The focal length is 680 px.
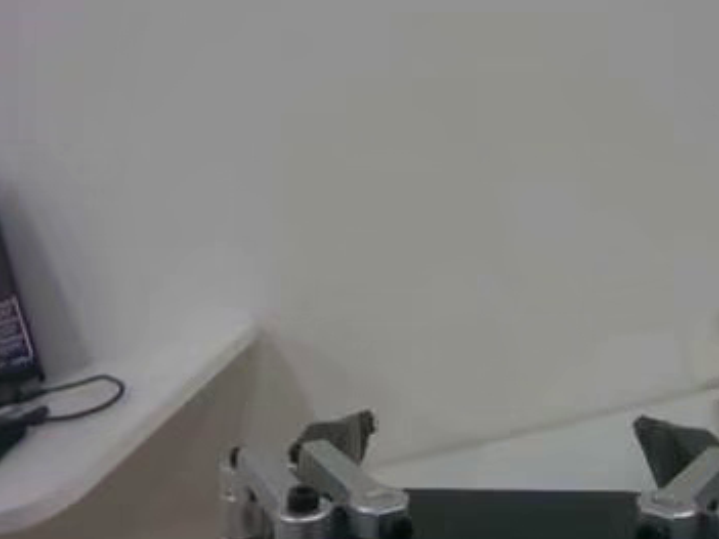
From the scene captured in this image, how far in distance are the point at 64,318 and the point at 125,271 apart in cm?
10.2

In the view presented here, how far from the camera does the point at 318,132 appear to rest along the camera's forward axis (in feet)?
2.45

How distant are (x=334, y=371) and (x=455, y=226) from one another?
0.23 m

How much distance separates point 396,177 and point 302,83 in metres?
0.14

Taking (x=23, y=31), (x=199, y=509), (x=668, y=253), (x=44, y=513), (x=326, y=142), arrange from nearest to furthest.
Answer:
(x=44, y=513)
(x=668, y=253)
(x=326, y=142)
(x=23, y=31)
(x=199, y=509)

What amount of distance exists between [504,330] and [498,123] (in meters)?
0.23

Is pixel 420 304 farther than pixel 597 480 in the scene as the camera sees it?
Yes

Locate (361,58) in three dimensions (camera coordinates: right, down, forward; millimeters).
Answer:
(5, -221, 718)

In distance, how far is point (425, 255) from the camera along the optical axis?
0.75m

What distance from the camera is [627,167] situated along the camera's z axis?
2.191 feet

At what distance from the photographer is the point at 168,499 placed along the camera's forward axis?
0.90m

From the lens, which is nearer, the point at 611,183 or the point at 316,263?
the point at 611,183

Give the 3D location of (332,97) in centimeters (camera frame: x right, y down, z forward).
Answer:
(-2.5, -18.3, 73.5)

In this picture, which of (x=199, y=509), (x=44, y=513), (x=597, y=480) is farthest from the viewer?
(x=199, y=509)

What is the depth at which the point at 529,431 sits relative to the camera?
0.76 meters

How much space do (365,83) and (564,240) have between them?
0.883 ft

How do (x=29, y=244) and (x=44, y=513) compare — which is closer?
(x=44, y=513)

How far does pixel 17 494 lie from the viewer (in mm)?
497

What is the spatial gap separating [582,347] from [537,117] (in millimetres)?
255

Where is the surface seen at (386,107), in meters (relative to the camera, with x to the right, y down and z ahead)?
(0.030, -0.171, 0.722)

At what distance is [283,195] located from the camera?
773mm

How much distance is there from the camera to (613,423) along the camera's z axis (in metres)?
0.71

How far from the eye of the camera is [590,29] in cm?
64.9
